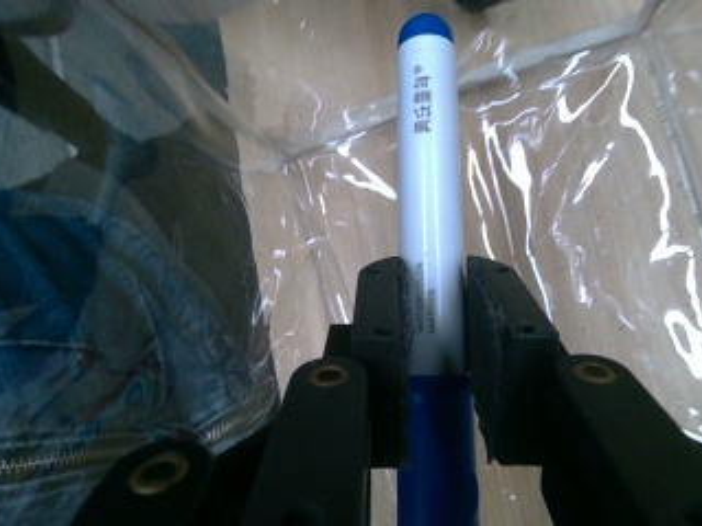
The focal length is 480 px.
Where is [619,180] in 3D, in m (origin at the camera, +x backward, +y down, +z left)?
(-0.229, -0.042, -0.136)

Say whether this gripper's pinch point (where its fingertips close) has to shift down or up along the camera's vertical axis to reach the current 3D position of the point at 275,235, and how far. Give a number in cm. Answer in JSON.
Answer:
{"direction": "up", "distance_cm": 2.1}

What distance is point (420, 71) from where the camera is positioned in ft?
0.432

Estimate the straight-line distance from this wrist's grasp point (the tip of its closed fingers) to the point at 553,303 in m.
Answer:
0.148

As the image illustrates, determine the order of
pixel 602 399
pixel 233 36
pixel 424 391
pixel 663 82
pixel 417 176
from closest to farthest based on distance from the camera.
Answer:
pixel 602 399
pixel 424 391
pixel 417 176
pixel 663 82
pixel 233 36

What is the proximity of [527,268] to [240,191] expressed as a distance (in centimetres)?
15.9

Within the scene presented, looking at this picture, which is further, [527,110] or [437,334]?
[527,110]

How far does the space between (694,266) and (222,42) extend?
27.4cm

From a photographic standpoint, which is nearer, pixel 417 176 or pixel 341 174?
pixel 417 176

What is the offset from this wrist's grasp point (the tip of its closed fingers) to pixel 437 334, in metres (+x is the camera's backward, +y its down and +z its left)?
(0.004, 0.010, -0.001)

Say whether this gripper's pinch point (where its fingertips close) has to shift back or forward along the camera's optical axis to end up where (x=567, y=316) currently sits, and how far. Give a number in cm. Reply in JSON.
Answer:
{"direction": "forward", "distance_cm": 12.0}

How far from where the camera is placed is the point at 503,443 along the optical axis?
0.078 meters

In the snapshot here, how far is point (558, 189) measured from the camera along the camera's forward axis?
0.769 feet

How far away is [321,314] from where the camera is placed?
254mm

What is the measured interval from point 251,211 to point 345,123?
6.9 centimetres

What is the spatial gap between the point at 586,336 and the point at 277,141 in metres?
0.191

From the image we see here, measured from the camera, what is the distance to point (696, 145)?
22.3cm

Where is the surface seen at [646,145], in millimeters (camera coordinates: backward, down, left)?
(-227, -59, -149)

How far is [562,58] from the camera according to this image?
0.235 meters

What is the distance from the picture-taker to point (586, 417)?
2.34 inches

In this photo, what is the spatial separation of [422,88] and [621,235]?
0.510ft

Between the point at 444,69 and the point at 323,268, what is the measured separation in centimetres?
14.1

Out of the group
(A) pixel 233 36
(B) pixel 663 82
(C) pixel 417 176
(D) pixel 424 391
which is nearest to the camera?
(D) pixel 424 391

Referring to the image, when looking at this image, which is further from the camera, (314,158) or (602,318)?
(314,158)

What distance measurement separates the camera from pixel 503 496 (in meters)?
0.233

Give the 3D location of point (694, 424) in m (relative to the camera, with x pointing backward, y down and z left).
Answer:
(-0.217, 0.079, -0.168)

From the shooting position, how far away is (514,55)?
242mm
